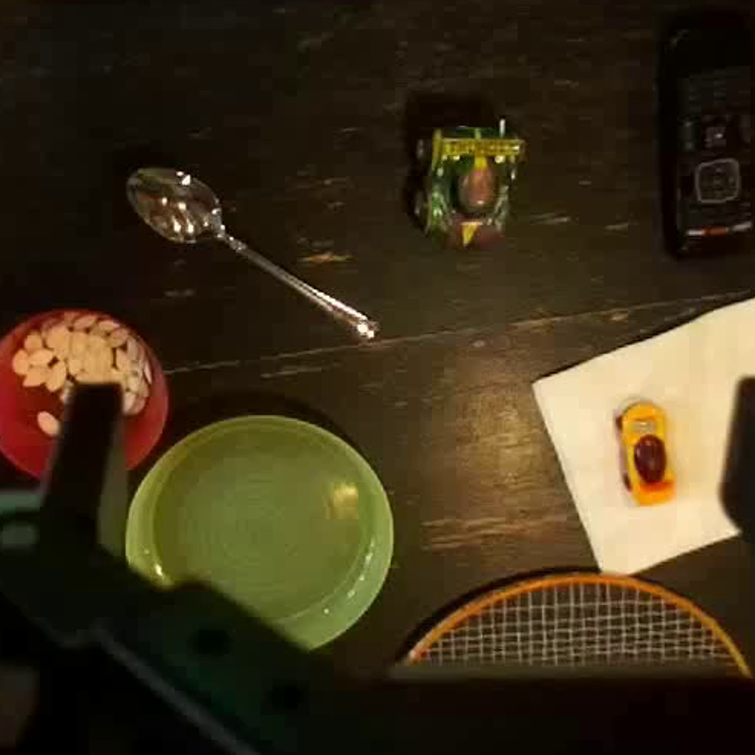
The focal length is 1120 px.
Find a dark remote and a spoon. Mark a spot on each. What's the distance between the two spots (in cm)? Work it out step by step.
Dark remote: pixel (705, 51), depth ≈ 69.5 cm
Spoon: pixel (173, 199), depth ≈ 72.7 cm
Offset in the image plane ≈ 34.2 cm
Depth offset = 72.7 - 69.5 = 3.2 cm
Total distance = sqrt(offset in the image plane^2 + depth offset^2) = sqrt(34.2^2 + 3.2^2) = 34.3 cm
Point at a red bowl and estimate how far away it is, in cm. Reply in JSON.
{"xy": [17, 403], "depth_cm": 74.1}
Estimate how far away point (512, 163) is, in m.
0.714
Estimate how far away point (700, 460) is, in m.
0.777
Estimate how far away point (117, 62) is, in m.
0.714
